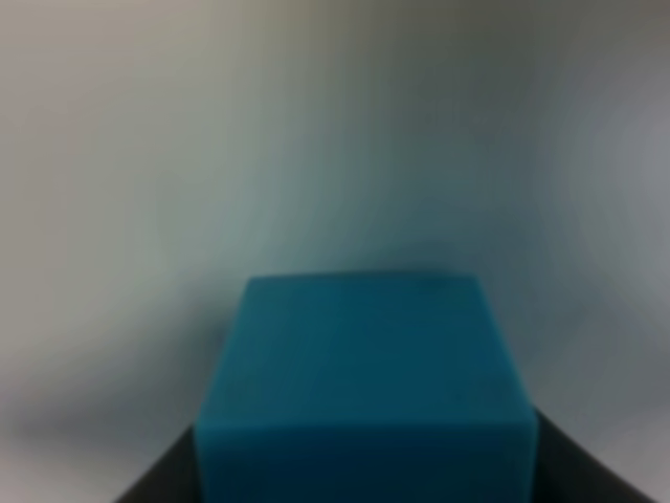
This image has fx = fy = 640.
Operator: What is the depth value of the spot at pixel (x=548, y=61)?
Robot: 11.8 cm
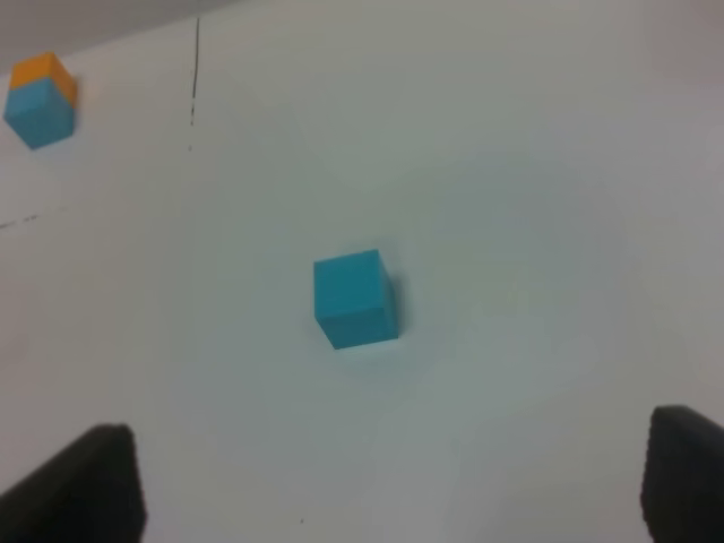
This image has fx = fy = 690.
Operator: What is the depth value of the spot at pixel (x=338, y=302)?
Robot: 36.6 cm
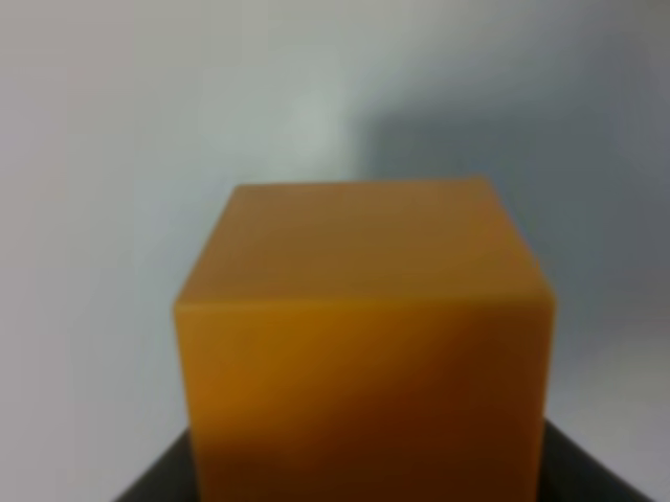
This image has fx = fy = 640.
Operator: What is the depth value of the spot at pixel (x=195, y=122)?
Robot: 18.4 cm
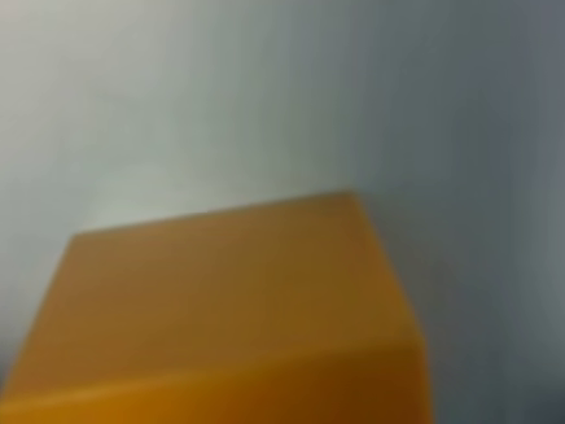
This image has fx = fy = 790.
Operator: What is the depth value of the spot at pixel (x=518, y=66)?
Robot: 11.5 cm
